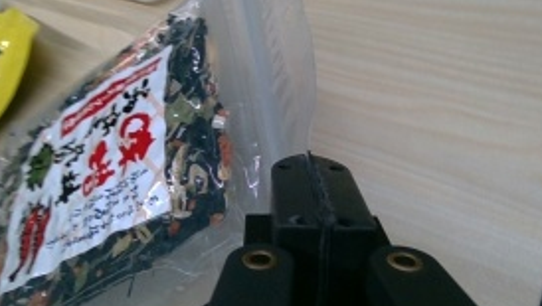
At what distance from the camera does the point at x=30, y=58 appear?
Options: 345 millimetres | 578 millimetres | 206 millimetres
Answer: 345 millimetres
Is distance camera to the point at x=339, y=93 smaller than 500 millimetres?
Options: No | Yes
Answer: Yes
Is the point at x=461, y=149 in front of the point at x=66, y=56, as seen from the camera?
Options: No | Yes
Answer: Yes
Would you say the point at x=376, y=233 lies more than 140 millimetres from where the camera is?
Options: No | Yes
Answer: No
